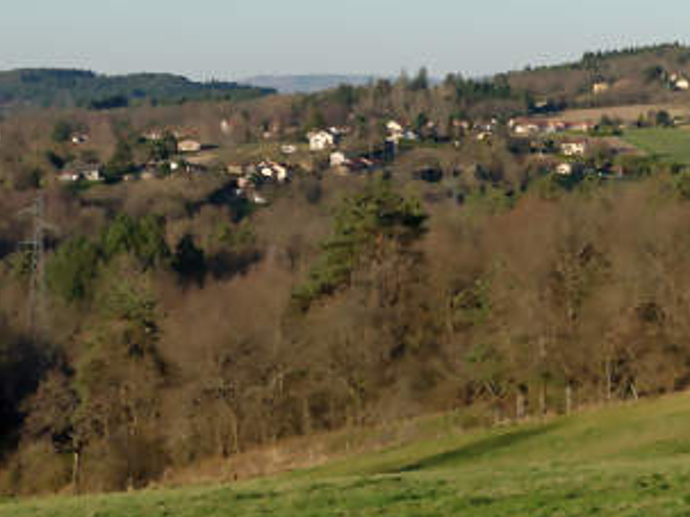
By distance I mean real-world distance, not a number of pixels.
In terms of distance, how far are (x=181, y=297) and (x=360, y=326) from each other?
1747cm

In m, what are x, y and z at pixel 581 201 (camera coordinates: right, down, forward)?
(12.01, -2.88, 57.10)

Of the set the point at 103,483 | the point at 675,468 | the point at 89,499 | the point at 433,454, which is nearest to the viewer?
the point at 675,468

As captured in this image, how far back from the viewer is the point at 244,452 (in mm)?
50660

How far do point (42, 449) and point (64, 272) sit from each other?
30.1 metres

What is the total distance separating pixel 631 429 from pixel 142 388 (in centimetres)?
2347

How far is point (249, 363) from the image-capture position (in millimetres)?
51868

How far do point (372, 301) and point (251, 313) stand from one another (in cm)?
679

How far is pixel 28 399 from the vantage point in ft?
177

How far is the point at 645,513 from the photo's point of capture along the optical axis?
16277 millimetres

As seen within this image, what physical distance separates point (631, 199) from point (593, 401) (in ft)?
39.9

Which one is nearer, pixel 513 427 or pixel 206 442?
pixel 513 427

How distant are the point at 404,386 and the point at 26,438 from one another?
57.7 feet

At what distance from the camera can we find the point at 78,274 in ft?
261

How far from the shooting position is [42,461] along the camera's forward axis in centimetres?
5082

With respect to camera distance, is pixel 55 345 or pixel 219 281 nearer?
pixel 55 345

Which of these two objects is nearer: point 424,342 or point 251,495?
point 251,495

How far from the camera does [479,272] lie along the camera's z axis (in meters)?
58.3

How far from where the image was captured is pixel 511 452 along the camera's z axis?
3435 cm

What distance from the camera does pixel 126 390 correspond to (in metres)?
51.1

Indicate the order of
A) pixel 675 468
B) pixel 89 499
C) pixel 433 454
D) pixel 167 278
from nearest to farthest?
1. pixel 675 468
2. pixel 89 499
3. pixel 433 454
4. pixel 167 278

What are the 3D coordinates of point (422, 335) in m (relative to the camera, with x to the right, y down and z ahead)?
(3.90, 3.88, 57.02)

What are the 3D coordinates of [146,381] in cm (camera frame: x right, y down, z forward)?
(-885, 549, 5117)
